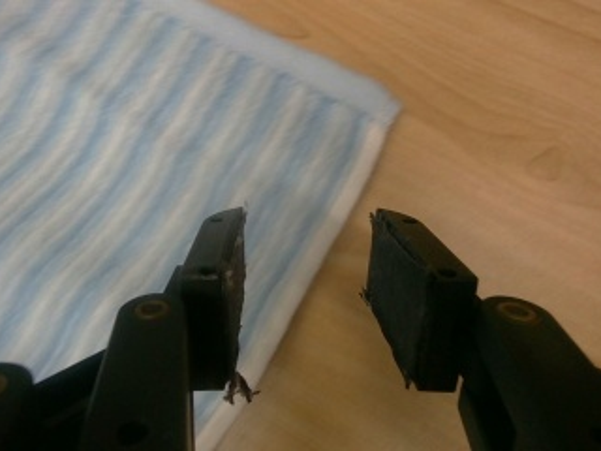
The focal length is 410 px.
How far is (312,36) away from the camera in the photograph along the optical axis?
170mm

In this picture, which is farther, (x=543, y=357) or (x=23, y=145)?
(x=23, y=145)

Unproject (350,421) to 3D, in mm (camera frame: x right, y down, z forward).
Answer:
(17, 69, 145)

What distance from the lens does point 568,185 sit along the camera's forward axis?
16.1cm

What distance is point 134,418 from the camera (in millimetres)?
48

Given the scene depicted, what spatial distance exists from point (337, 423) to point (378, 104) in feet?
0.40

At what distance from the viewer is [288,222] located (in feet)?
0.51

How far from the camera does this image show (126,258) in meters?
0.15

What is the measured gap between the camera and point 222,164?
0.522ft

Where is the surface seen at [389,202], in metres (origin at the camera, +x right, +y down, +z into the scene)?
(0.034, -0.009, 0.158)

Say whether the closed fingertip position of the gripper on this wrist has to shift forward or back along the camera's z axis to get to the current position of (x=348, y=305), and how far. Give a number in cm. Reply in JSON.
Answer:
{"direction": "forward", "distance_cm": 3.9}

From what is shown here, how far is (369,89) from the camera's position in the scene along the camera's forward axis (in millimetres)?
166

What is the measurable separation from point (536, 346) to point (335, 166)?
4.20 inches

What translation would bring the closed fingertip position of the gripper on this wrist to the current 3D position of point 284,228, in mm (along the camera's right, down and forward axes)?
(-6, -7, 43)

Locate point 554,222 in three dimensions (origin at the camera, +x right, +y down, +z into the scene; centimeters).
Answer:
(9.4, -0.1, 15.8)

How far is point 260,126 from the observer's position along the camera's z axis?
162mm

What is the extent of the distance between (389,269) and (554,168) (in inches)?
4.17

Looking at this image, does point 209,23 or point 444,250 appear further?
point 209,23

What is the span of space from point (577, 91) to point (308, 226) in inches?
4.64

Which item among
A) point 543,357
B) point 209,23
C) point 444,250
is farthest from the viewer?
point 209,23

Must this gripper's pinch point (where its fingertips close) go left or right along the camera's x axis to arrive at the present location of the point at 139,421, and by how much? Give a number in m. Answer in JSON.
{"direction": "left", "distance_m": 0.019}

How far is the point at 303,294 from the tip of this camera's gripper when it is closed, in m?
0.04

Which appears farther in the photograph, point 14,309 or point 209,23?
point 209,23

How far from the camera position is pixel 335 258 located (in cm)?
15.4

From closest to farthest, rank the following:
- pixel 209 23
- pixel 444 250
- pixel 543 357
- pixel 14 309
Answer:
pixel 543 357 < pixel 444 250 < pixel 14 309 < pixel 209 23

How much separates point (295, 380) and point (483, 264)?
0.265 feet
